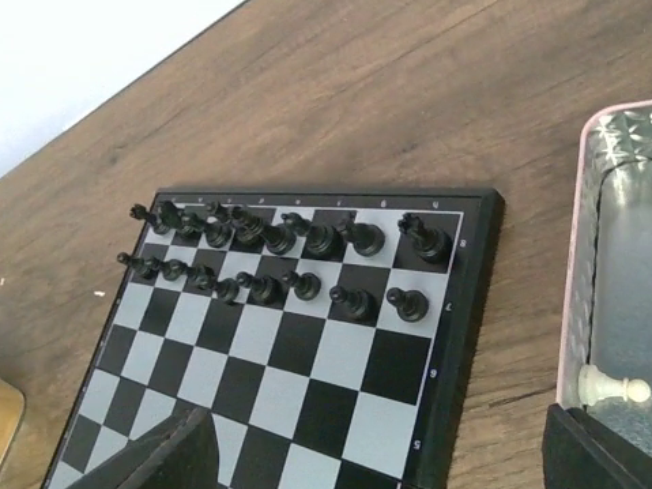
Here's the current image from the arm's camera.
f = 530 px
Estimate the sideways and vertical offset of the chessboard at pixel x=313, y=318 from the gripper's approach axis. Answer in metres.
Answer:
left: 0.03 m / down: 0.08 m
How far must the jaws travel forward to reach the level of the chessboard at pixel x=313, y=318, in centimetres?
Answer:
17 cm
